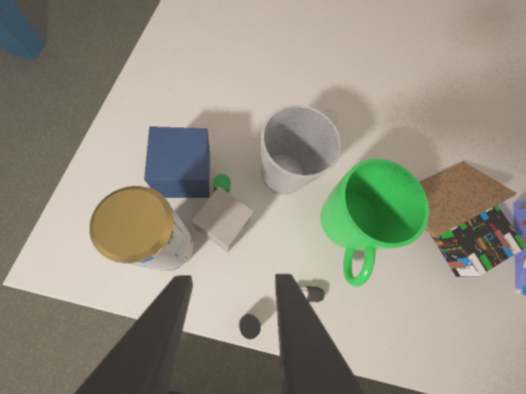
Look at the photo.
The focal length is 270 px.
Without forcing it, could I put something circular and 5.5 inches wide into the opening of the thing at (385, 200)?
No

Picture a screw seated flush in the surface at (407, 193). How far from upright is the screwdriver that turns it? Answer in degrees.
87

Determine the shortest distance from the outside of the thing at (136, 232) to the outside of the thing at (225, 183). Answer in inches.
2.1

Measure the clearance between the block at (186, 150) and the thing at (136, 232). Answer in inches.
1.3

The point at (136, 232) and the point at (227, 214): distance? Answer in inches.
4.4

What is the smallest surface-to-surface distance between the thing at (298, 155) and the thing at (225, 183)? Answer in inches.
1.5

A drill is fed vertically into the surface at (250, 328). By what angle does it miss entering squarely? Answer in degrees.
0

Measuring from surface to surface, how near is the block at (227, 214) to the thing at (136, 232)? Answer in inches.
0.3

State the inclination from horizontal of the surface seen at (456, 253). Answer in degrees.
90

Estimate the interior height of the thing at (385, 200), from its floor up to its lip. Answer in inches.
3.0

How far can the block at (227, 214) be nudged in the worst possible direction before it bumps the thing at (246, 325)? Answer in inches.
2.7

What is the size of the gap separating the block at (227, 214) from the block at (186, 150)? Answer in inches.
0.4

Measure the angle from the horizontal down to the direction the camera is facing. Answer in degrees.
70

